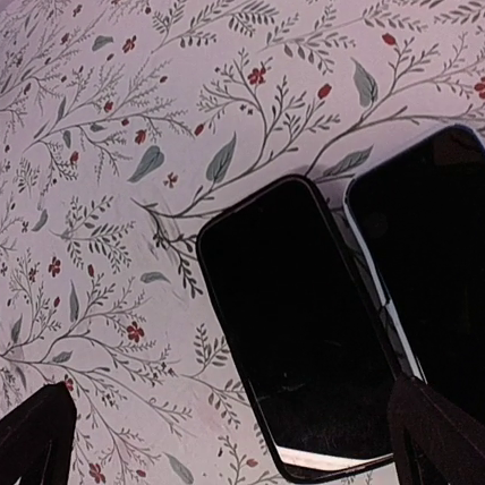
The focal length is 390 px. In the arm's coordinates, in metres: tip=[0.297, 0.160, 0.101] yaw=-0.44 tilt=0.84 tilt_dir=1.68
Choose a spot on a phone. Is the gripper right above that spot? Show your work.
Phone: at (315, 365)
Going straight down, the gripper lands at: (324, 361)
Offset right in the picture: about -0.005 m
Offset up in the picture: about -0.001 m
Picture right, in the arm's axes = (cos(yaw), sin(yaw)) = (cos(-0.44), sin(-0.44)) = (0.905, -0.426)
Picture up, in the arm's axes = (-sin(yaw), cos(yaw)) = (0.426, 0.905)
Move = offset right * picture right + offset up * picture up = -0.005 * (0.905, -0.426) + (-0.001) * (0.426, 0.905) = (-0.005, 0.001) m
Goal = tip + move = (0.297, 0.160) + (-0.005, 0.001) = (0.292, 0.161) m
Length of the move = sqrt((-0.005)^2 + 0.001^2) = 0.005 m
Lined up (within 0.02 m)? 0.005 < 0.02, so yes
